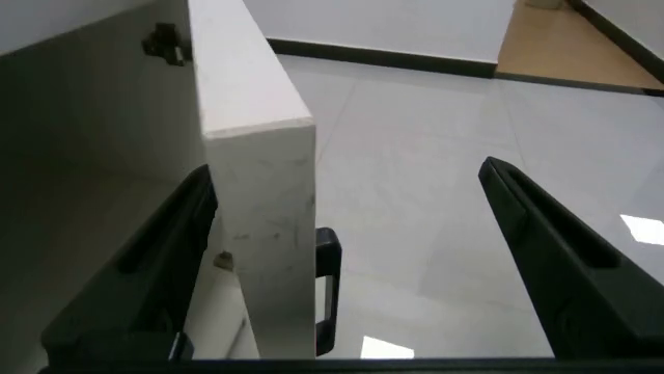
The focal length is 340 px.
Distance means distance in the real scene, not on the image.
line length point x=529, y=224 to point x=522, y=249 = 0.7 centimetres
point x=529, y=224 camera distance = 9.2 centimetres
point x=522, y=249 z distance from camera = 9.4 centimetres
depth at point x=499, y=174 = 10.7 centimetres
